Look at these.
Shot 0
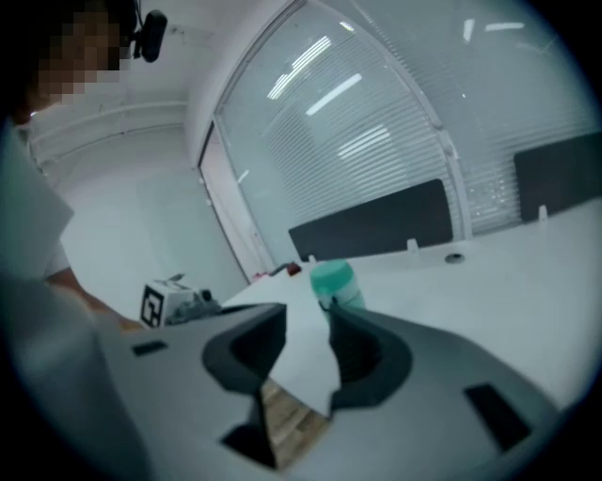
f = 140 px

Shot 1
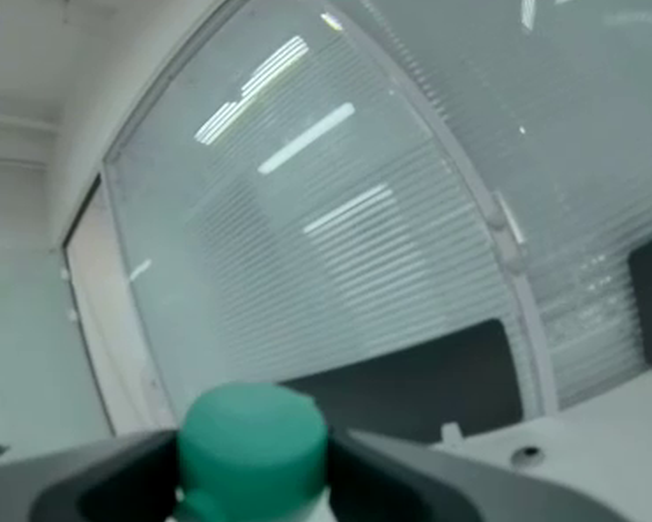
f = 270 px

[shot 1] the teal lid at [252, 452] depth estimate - 3.0 inches
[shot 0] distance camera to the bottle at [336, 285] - 6.0 inches
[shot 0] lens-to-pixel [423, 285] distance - 12.5 inches
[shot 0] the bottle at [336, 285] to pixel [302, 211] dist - 27.1 inches
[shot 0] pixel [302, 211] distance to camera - 31.9 inches
